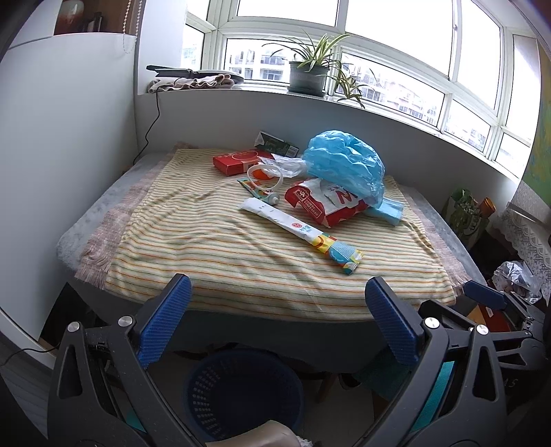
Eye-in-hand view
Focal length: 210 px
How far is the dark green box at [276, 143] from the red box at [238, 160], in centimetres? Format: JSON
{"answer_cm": 11.0}
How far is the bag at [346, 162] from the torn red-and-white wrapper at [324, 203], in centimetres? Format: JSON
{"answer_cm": 8.0}
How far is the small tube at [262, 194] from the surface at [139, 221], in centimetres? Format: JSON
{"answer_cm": 21.1}
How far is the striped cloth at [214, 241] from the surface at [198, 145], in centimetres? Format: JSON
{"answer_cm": 38.2}
